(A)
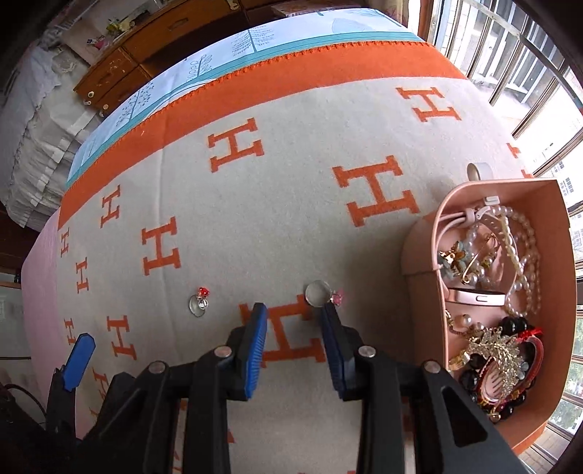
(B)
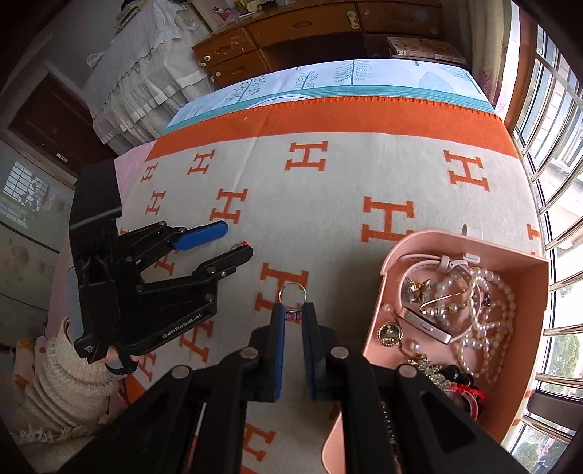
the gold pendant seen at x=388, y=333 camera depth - 143 millimeters.
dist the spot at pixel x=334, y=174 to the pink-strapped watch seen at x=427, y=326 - 161 millimeters.
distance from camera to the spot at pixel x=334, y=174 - 210 millimeters.
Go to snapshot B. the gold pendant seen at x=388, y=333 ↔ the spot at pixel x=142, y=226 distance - 375 millimeters.
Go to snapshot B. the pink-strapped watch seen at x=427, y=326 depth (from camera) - 116 millimeters.
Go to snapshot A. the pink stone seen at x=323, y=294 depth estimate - 131 millimeters.
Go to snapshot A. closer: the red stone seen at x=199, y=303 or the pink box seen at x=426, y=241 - The pink box.
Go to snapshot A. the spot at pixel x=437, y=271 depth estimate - 76 millimeters.
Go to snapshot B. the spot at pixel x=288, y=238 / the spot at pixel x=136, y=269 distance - 138 millimeters.
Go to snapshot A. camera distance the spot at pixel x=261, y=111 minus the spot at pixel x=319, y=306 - 34 millimeters.
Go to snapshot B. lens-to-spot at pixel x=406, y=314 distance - 127 millimeters.
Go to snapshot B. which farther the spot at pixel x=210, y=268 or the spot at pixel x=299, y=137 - The spot at pixel x=299, y=137.
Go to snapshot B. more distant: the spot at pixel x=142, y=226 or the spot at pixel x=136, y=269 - The spot at pixel x=142, y=226.
